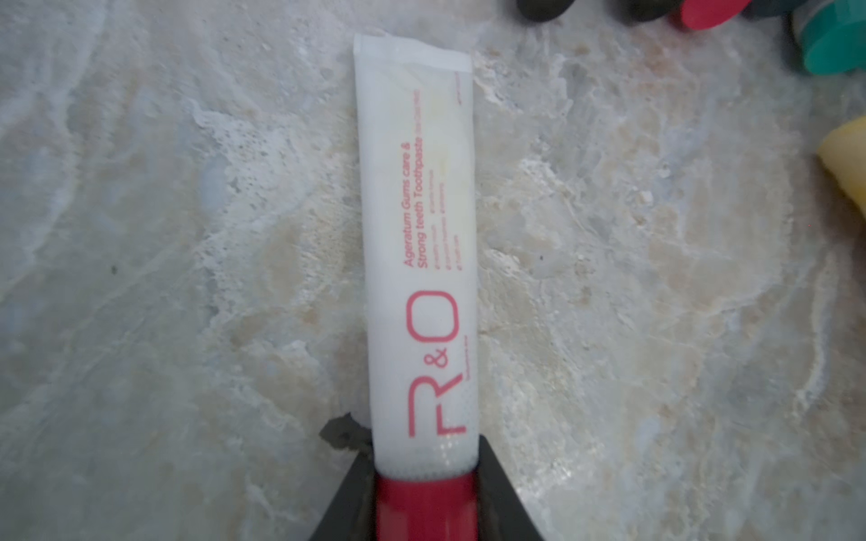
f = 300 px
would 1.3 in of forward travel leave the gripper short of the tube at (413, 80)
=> Yes
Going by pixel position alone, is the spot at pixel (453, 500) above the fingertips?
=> No
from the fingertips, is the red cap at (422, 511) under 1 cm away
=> No
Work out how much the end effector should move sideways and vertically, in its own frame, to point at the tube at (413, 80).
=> 0.2 in left, 3.8 in up
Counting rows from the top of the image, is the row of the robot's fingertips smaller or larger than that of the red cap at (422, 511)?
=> Smaller
